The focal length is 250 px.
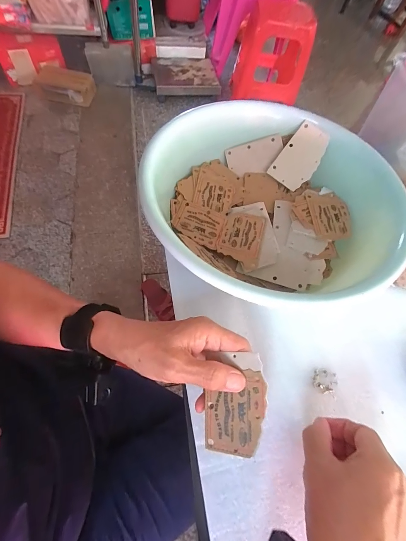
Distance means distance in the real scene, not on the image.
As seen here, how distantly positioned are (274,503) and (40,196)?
4.701 ft

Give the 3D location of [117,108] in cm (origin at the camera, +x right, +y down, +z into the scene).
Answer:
(-49.6, -94.3, 146.8)

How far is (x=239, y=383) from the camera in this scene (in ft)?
0.731

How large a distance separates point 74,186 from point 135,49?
0.919 meters

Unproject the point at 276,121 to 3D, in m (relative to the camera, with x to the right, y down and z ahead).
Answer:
(0.107, -0.216, 0.367)

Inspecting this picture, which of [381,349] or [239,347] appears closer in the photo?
[239,347]

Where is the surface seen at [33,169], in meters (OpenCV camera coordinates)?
(-0.873, -0.521, 1.299)

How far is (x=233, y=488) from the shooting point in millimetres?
243

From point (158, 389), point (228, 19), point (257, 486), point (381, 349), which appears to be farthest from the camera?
point (228, 19)

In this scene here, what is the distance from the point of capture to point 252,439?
0.216m

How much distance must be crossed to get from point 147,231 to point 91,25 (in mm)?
1161

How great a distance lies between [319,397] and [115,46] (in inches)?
79.32

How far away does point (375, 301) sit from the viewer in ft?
1.097

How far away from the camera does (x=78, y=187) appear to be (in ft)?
4.192

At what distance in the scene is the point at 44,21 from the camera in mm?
1373

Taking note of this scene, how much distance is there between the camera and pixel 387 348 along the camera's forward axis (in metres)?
0.318

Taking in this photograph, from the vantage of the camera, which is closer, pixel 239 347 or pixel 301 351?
pixel 239 347

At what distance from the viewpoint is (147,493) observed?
358mm

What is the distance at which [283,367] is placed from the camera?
0.968ft

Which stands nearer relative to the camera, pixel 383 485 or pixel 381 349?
pixel 383 485

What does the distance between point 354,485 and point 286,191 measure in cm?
34.0

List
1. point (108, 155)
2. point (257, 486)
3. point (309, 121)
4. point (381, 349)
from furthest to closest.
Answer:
point (108, 155) → point (309, 121) → point (381, 349) → point (257, 486)

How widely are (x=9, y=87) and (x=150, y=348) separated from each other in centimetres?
213.2
